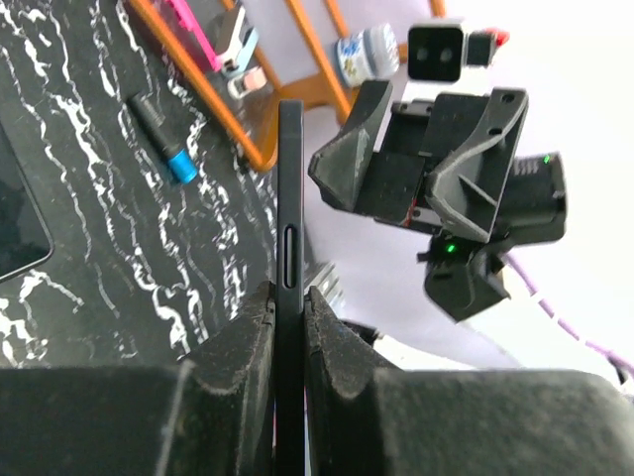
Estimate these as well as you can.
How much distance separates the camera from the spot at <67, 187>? 35.4 cm
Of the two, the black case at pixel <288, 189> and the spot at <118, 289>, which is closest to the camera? the black case at pixel <288, 189>
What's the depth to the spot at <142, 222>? 42.5 cm
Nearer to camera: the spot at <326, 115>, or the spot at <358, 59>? the spot at <358, 59>
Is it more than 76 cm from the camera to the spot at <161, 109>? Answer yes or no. no
